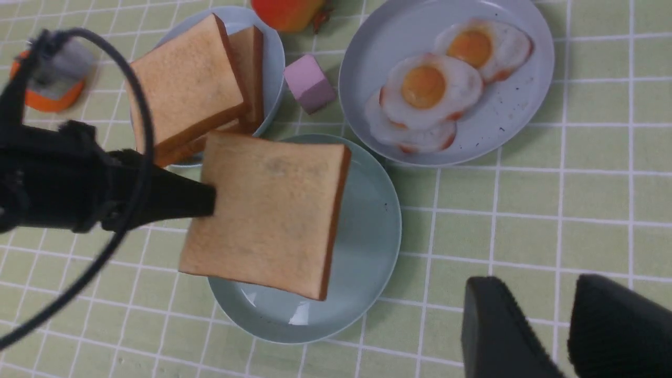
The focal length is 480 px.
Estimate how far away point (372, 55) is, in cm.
46.3
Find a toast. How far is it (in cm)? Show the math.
Position in the image: (262, 243)
Opposite edges: (252, 283), (277, 142)
Span in pixels = √((277 - 252)² + (283 - 142)²) = 143 px
True span ≈ 10.9 cm
Depth = focal length × true span / span in pixels = 480 × 10.9 / 143 = 36.6 cm
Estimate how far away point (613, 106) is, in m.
0.379
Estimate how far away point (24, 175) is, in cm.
27.1
